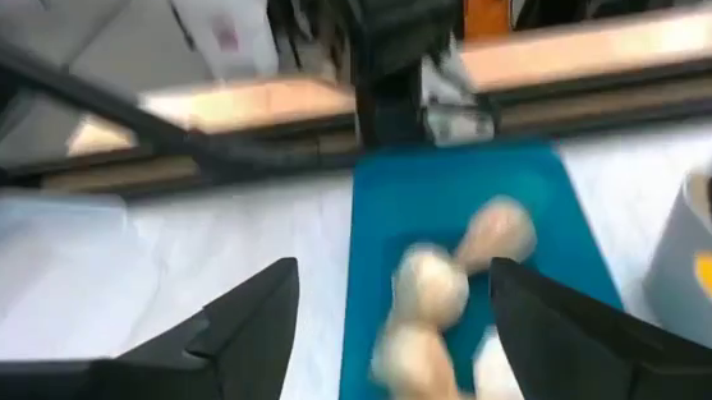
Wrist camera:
the spot at pixel <533, 253> vs the spot at pixel <228, 392> closest: spot at pixel <228, 392>
Euclidean distance the spot at pixel <511, 42> to the spot at pixel <494, 91> (cm): 13
camera-to-spot at pixel <494, 91> distance (cm): 39
the spot at pixel <61, 46> depth estimate (cm): 250
distance camera to the spot at pixel <511, 42> (cm): 47
distance from the spot at pixel <61, 46> to the spot at pixel <533, 253> (cm): 310
